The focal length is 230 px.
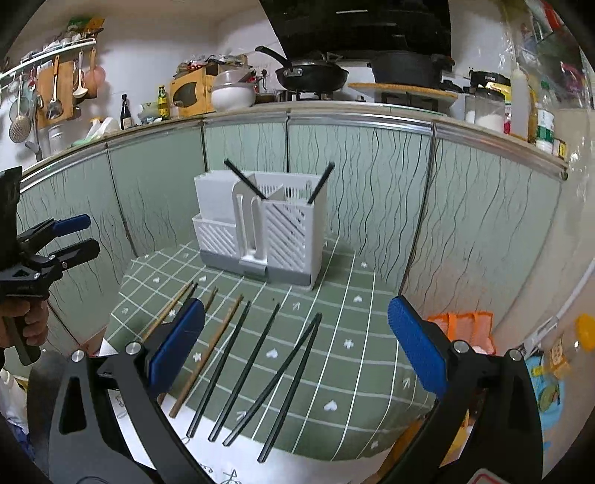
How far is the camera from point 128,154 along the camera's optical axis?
62.9 cm

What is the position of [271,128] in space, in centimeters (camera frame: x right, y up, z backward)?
(-8.1, 37.3, -71.2)

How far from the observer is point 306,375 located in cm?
25.9

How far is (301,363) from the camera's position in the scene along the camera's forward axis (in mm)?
274

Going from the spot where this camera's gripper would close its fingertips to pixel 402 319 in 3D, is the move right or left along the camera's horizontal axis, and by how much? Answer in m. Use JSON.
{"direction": "right", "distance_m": 0.051}

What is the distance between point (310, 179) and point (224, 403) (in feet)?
1.19

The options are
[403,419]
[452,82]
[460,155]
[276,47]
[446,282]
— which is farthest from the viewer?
[276,47]

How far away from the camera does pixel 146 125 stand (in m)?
0.65

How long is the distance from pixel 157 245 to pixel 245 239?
2.250ft

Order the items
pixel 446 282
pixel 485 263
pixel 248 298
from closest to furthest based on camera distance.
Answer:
pixel 248 298, pixel 485 263, pixel 446 282

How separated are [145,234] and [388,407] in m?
0.96

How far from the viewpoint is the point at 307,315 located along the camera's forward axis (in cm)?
34.9

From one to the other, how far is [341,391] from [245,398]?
0.396 feet

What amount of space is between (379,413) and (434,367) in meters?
0.22

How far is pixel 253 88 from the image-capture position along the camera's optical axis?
78.8cm

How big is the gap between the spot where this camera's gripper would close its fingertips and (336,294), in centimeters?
28.1

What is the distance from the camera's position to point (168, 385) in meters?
0.06

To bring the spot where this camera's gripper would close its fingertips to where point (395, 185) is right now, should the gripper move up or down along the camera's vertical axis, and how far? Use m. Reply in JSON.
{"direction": "up", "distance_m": 0.184}

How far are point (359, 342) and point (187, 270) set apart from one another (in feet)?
1.19

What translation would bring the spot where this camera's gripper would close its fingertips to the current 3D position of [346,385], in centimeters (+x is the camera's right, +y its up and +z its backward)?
(6.4, -15.2, -11.4)

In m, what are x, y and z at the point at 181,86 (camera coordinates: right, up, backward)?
(-0.691, 0.918, -1.035)

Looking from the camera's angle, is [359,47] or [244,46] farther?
[244,46]

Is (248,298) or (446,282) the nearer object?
(248,298)

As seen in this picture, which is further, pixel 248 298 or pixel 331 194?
pixel 331 194

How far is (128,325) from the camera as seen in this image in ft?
1.00

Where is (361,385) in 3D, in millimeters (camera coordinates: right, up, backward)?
(85, -189, -240)

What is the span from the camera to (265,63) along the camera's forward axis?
1146mm
